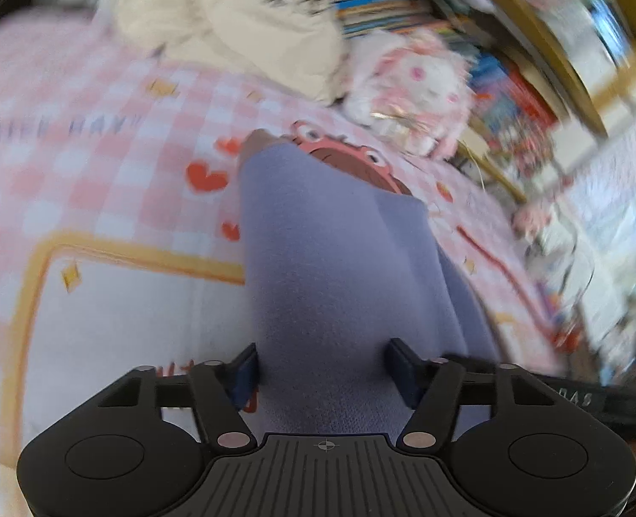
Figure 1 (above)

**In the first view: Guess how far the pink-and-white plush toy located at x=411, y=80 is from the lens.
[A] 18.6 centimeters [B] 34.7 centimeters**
B

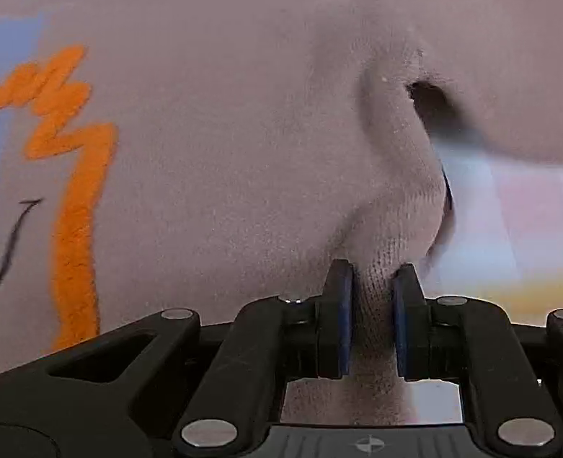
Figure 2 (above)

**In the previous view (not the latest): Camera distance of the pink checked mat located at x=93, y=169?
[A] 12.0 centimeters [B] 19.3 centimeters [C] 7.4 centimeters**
B

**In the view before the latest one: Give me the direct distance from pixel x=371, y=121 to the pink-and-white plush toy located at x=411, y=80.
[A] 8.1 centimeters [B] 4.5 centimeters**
A

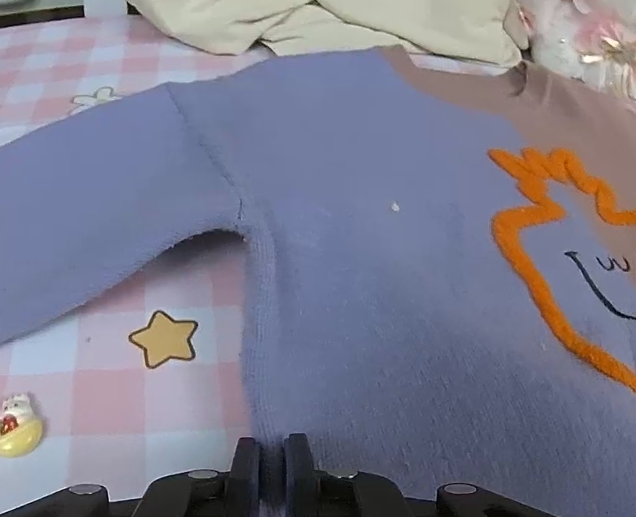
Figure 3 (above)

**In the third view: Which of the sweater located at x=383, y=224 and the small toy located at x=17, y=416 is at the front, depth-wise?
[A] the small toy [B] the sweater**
A

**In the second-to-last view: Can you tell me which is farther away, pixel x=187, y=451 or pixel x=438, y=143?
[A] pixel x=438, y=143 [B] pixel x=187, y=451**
A

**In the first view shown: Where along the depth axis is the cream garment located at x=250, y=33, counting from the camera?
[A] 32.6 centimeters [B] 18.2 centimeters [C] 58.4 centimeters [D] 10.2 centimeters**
A

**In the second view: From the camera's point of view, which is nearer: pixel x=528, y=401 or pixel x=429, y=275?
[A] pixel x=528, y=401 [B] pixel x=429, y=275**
A

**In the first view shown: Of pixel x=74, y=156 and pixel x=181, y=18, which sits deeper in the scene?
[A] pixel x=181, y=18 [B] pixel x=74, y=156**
A

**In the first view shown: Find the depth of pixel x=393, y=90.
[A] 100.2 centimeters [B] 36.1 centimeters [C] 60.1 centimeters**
B

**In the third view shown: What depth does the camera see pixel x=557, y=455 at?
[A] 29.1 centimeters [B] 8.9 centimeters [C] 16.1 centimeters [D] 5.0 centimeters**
C

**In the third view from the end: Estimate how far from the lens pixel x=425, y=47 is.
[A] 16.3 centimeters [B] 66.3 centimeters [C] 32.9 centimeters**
C

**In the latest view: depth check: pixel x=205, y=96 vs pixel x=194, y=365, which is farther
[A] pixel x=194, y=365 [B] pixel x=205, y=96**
B

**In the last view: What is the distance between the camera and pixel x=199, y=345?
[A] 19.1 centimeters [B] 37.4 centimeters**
A

